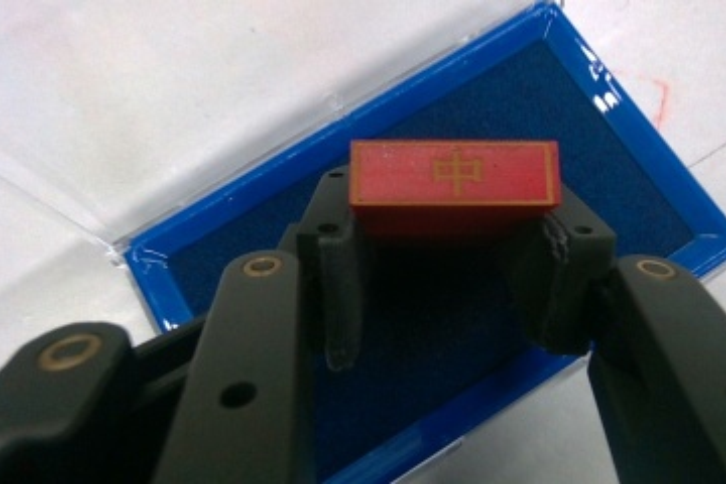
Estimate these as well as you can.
- How long is the red block in actual size (metres)?
- 0.036 metres
